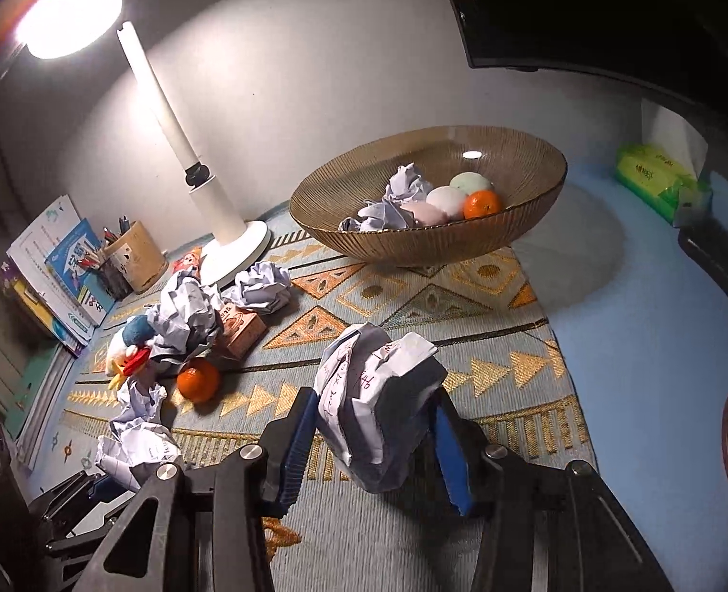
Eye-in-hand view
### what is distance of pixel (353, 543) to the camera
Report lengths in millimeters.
112 millimeters

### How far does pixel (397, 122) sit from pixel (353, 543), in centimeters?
43.7 centimeters

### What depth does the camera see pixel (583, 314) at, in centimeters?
16.8 centimeters

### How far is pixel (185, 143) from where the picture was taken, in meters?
0.304 meters

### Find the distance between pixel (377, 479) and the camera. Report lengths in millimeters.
93 millimeters

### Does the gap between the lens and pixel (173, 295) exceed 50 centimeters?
Nope

